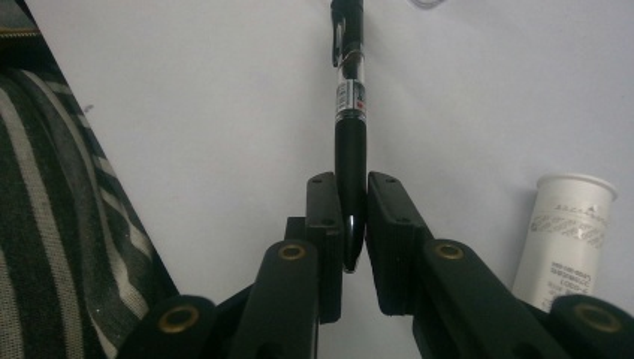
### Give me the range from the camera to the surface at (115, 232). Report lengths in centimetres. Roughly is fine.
The surface at (115, 232) lies at roughly 19 centimetres from the camera.

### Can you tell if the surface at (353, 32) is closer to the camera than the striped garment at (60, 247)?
yep

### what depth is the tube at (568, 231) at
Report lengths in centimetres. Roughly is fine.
The tube at (568, 231) lies at roughly 12 centimetres from the camera.

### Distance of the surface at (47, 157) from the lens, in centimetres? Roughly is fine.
The z-distance from the camera to the surface at (47, 157) is 19 centimetres.

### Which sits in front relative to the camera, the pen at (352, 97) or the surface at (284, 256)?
Of the two, the pen at (352, 97) and the surface at (284, 256), the one nearest the camera is the surface at (284, 256).

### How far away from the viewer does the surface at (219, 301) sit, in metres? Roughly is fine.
From the viewpoint of this photo, the surface at (219, 301) is 0.14 metres away.

